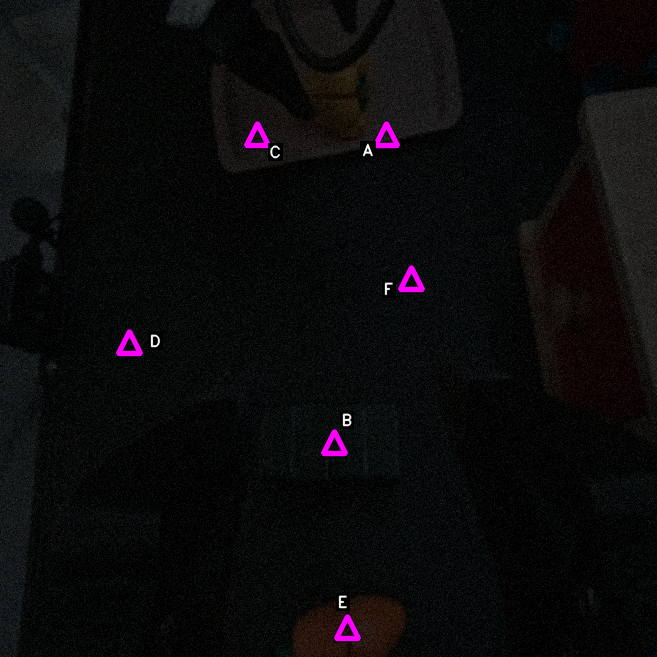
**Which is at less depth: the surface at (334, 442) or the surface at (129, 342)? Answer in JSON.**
{"answer": "surface at (334, 442)"}

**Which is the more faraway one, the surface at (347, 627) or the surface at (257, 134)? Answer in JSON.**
{"answer": "surface at (257, 134)"}

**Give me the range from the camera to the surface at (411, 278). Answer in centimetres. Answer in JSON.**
{"answer_cm": 32.0}

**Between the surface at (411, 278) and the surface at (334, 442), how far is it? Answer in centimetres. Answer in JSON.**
{"answer_cm": 12.4}

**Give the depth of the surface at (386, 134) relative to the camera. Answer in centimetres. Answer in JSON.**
{"answer_cm": 35.3}

